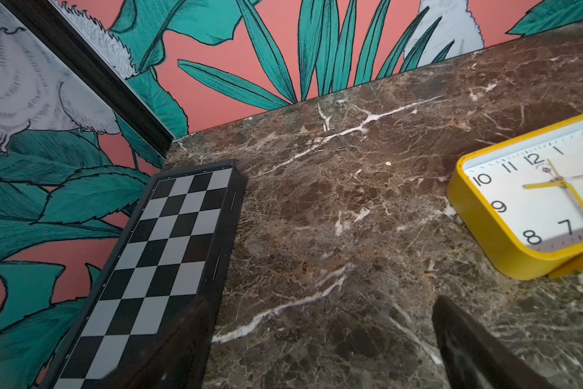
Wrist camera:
Query: Sideways distance, fingertips to the clock in meters? Round it. Format: JSON Use signs: + is left.
Result: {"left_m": -0.19}
Query: how far forward must the claw go to be level with the clock
Report lengths in meters. Round it. Format: JSON
Result: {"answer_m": 0.10}
